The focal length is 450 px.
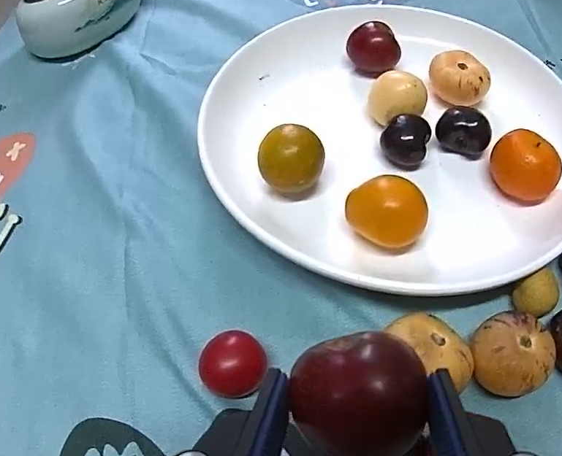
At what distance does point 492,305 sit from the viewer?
216mm

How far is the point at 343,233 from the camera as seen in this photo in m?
0.244

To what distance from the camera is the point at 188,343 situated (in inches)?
8.65

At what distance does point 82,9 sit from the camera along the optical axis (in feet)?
1.175

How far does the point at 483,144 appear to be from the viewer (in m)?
0.254

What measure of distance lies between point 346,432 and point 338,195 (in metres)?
0.171

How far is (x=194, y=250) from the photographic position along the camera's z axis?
25.2cm

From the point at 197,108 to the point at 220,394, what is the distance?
0.205m

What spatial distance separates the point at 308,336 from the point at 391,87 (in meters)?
0.160

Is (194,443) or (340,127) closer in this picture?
(194,443)

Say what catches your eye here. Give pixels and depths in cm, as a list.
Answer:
- dark red plum (360, 397): 10.5 cm
- teal patterned cloth (79, 270): 25.0 cm
- oval white ceramic plate (240, 182): 25.8 cm

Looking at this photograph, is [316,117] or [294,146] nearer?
[294,146]

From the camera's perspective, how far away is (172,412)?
200mm

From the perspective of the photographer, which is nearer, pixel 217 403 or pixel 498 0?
pixel 217 403

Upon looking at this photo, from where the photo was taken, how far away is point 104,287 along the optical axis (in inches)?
9.54

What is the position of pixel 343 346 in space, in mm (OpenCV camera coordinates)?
(16, 32, 116)

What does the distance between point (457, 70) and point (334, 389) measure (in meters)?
0.248

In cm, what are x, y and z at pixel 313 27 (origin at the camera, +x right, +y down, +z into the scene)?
(2.0, -15.7, 32.7)
